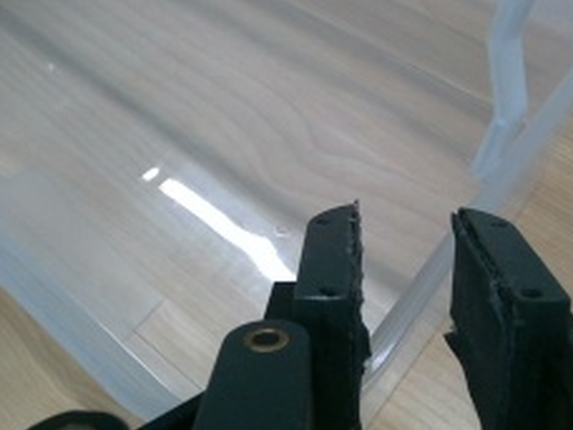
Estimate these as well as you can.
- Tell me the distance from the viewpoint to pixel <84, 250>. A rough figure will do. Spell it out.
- Twenty-five centimetres
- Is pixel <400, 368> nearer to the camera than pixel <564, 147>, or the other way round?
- Pixel <400, 368>
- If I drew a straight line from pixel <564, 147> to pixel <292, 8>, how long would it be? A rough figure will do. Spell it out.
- Sixteen centimetres
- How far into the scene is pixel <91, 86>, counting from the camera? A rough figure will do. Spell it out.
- Thirty centimetres
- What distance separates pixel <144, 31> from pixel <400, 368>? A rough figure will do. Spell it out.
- Twenty-three centimetres
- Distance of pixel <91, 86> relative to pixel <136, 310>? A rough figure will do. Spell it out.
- Thirteen centimetres
